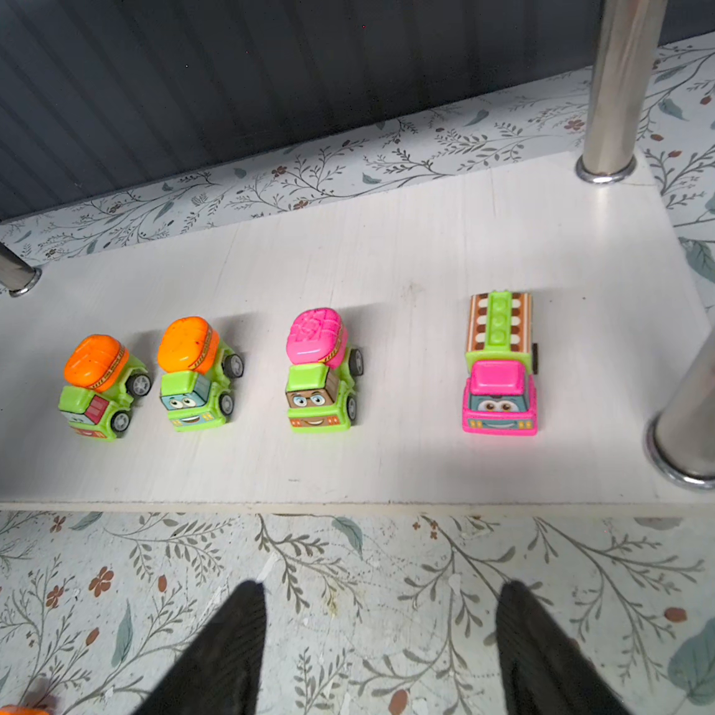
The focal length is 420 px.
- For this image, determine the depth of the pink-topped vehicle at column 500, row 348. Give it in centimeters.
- 15.9 cm
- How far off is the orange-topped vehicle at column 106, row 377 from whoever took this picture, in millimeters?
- 230 mm
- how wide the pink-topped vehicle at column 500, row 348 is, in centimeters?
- 2.7 cm
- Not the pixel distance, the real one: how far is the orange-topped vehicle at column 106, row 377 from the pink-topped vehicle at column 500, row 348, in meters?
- 0.209 m
